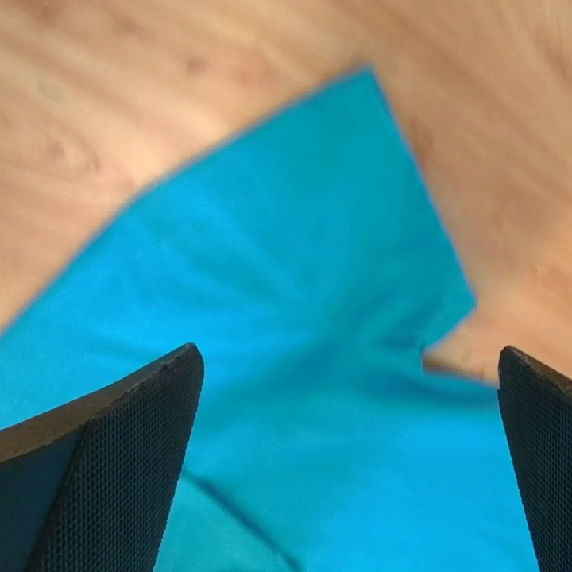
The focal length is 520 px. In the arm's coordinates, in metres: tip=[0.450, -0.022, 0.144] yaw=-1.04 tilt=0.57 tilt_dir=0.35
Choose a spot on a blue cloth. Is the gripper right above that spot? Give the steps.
Blue cloth: pixel (276, 260)
Going straight down, the gripper lands at: (322, 249)
Offset right in the picture ≈ -0.025 m
Offset up in the picture ≈ -0.006 m
Picture right, in the arm's axes = (cos(yaw), sin(yaw)) = (cos(-1.04), sin(-1.04)) = (0.506, -0.862)
Picture up, in the arm's axes = (-sin(yaw), cos(yaw)) = (0.862, 0.506)
Move = offset right · picture right + offset up · picture up = -0.025 · (0.506, -0.862) + (-0.006) · (0.862, 0.506) = (-0.018, 0.019) m
Target = tip + move = (0.450, -0.022) + (-0.018, 0.019) = (0.432, -0.003) m
Distance to move = √((-0.018)² + 0.019²) = 0.026 m
Lined up (within 0.02 m)? 0.026 ≥ 0.02, so no
